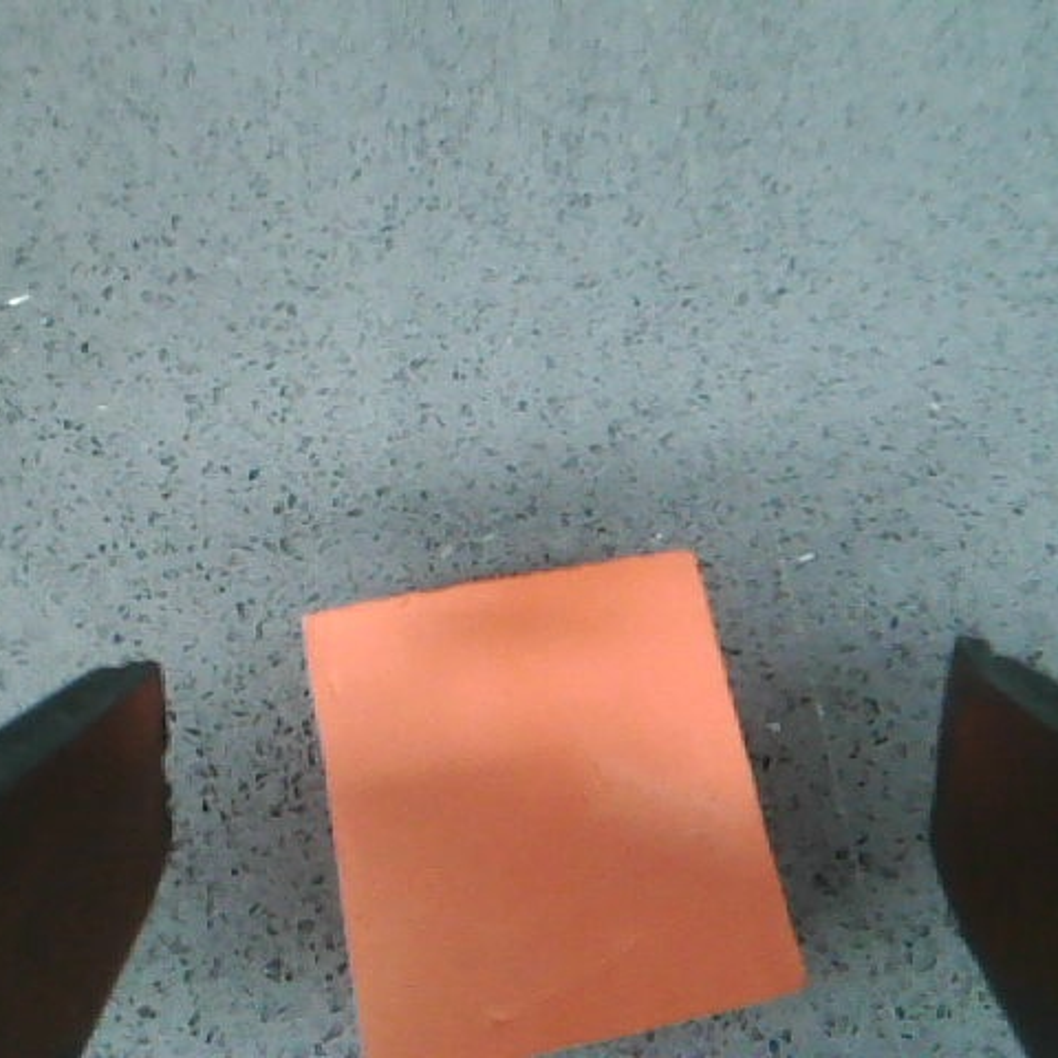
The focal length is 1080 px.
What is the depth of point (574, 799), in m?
0.148
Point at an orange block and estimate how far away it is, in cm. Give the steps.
Position in the image: (560, 880)
Opposite edges: (336, 849), (750, 772)
Size in the image = sqrt((750 - 336)**2 + (849 - 772)**2) = 421 px
Actual size ~ 5.7 cm
Distance = focal length * actual size / size in the image = 1080 * 5.7 / 421 = 14.6 cm
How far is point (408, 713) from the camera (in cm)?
14.9
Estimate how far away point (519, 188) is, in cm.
26.0
